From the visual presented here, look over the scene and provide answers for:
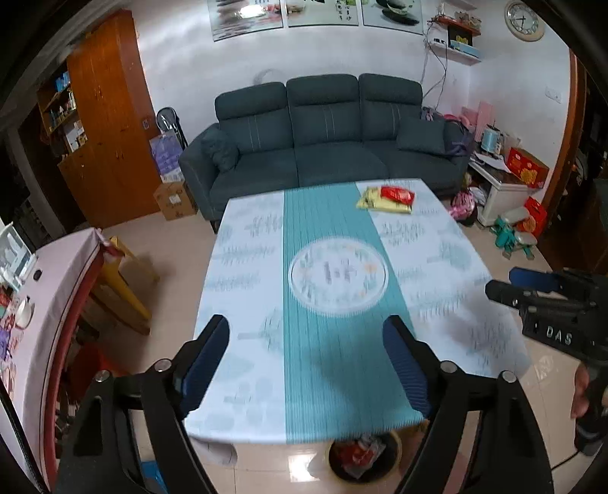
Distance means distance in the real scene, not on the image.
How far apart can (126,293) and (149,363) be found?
42.3 centimetres

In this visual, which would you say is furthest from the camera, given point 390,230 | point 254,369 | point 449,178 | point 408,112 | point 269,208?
point 408,112

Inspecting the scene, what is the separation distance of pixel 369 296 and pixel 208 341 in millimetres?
384

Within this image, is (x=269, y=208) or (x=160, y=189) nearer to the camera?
(x=269, y=208)

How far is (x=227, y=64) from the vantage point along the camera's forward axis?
4.709ft

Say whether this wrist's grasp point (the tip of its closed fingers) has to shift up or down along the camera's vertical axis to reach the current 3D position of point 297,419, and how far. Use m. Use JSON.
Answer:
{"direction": "down", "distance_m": 0.210}

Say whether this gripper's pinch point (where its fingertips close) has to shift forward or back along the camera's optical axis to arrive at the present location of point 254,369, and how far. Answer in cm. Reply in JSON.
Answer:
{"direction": "forward", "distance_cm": 22.4}

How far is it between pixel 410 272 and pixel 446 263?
0.329 ft

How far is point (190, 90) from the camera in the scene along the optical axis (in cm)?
155.2

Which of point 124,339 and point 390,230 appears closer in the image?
point 390,230

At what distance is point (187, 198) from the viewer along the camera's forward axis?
1.811m

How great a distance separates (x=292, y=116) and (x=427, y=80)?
1.374 meters

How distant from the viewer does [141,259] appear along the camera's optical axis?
160.9 centimetres

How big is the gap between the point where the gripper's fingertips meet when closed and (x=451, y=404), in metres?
0.092

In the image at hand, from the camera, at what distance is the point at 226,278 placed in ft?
1.647

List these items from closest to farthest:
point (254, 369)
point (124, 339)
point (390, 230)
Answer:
point (254, 369) → point (390, 230) → point (124, 339)

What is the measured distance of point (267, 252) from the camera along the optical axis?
1.781 feet

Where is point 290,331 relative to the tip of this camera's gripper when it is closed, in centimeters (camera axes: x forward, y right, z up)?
(26.9, -2.2, -9.9)

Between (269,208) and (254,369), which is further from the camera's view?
(269,208)

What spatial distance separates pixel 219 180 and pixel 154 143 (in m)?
0.914

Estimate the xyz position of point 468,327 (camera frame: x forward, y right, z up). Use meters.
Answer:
(0.350, 0.314, -0.135)

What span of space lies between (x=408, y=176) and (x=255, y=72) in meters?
1.537

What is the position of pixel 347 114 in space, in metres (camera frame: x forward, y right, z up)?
(1.611, 0.351, 1.142)

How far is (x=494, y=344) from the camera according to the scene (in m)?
0.311

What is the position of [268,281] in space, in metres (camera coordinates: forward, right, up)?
(0.484, -0.073, -0.053)

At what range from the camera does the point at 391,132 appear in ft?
5.408

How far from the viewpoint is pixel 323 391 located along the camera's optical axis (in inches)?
12.57
